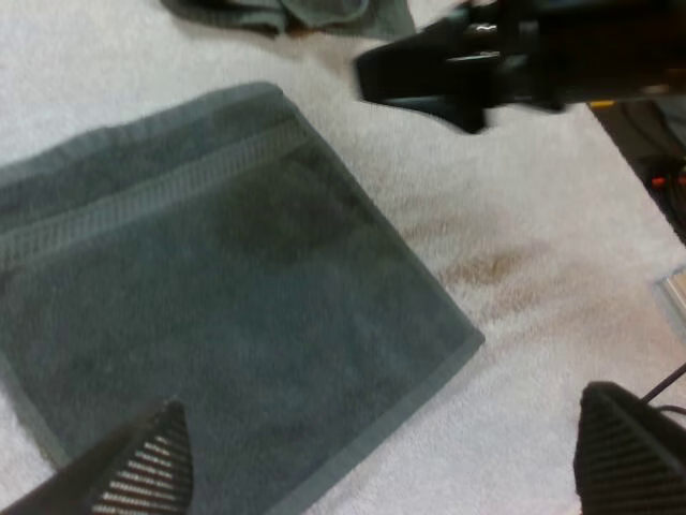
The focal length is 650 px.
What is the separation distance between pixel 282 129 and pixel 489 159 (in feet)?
0.685

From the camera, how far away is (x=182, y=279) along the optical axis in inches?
17.29

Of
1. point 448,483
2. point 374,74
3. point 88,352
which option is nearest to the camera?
point 374,74

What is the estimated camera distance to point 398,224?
54.2 cm

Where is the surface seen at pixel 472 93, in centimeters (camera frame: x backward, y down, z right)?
(-32.3, -8.6, 5.7)

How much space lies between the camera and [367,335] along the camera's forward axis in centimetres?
47.7

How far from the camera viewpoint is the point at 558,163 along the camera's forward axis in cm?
67.0

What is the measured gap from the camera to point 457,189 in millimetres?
591

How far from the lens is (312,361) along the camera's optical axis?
450mm

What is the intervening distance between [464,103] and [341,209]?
210 mm

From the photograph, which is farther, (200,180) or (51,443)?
(200,180)

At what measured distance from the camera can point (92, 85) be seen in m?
0.484

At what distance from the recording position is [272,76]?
562mm

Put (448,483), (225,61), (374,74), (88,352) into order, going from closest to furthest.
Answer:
1. (374,74)
2. (88,352)
3. (448,483)
4. (225,61)

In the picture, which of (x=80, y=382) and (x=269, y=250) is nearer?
(x=80, y=382)

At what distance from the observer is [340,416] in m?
0.440

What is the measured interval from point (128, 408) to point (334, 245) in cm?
19.4

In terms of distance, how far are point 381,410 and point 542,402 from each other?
14.5 centimetres

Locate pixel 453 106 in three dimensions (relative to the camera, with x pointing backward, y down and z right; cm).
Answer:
(-33.0, -8.2, 4.9)

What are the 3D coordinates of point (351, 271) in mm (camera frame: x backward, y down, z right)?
(-497, 2, -5)

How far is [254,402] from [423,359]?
0.136 meters

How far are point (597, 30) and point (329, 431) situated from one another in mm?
285
